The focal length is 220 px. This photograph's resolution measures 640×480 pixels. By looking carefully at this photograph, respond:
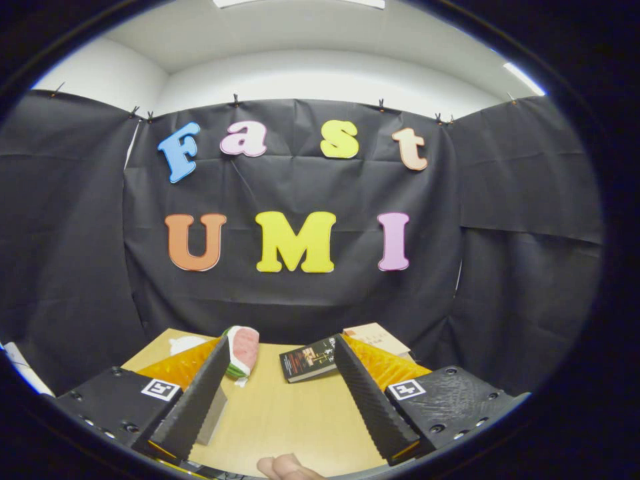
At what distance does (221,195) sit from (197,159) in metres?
0.28

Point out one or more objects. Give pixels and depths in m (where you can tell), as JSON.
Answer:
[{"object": "wooden counter", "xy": [283, 420]}, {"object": "dark book", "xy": [309, 359], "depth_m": 0.650}, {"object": "tan box", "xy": [377, 338], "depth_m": 0.701}, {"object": "pink-and-white shoe", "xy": [243, 351], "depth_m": 0.615}]

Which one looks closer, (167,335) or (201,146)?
(167,335)

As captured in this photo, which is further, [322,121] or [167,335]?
[322,121]

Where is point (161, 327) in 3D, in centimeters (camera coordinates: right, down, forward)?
(-87.5, 57.9, 87.0)

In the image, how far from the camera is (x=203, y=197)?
0.92 meters

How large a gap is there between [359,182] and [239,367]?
3.338ft

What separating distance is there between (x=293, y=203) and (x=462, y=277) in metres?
1.02

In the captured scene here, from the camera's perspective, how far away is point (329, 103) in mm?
969

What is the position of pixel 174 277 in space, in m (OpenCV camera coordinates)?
(-0.728, 0.220, 0.889)

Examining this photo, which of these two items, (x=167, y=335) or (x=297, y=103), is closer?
(x=167, y=335)

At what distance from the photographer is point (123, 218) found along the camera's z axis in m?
0.82

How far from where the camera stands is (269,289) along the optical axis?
3.100ft

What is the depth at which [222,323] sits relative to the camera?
912mm

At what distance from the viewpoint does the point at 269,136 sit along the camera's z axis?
94.8 cm

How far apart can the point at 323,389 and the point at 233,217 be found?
909mm

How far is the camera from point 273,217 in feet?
3.13

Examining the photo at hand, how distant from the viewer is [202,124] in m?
0.90
